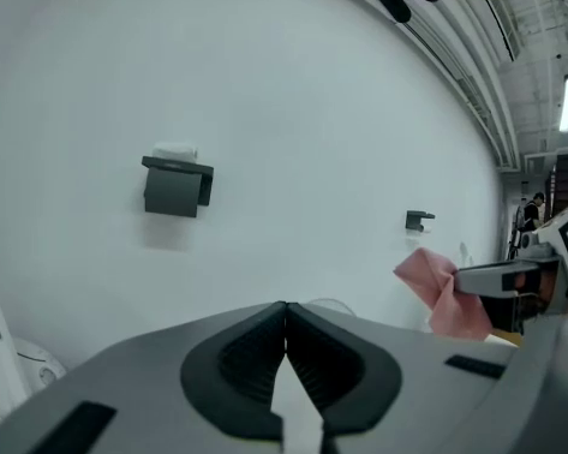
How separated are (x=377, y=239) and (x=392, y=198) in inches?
8.70

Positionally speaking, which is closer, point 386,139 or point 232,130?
point 232,130

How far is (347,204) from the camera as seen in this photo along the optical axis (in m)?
0.702

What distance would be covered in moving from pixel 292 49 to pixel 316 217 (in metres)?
0.701

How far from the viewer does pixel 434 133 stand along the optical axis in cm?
98.2

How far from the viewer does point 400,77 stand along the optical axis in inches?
32.25

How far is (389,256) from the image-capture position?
2.751 feet

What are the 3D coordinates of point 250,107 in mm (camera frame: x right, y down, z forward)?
(-111, -394, 522)

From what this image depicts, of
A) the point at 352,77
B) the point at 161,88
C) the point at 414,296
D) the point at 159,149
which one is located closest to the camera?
the point at 159,149

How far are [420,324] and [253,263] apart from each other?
1.410 metres

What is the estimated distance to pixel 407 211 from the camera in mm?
865

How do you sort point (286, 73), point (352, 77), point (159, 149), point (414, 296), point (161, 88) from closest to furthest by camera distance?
point (159, 149)
point (161, 88)
point (286, 73)
point (352, 77)
point (414, 296)

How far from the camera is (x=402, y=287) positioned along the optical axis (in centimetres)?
92.3

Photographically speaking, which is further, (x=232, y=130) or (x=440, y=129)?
(x=440, y=129)

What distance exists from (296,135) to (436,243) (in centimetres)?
120.6

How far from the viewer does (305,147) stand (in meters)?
0.610

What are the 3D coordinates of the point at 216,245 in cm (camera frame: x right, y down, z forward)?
(-20.3, 5.8, 52.9)

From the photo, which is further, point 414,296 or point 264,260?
point 414,296

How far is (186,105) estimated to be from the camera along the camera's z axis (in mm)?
446

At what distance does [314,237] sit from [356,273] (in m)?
0.282

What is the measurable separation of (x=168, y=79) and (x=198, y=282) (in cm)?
65.3

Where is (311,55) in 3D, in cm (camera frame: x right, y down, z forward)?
(12.1, -72.8, 58.4)

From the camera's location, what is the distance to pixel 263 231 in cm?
58.0
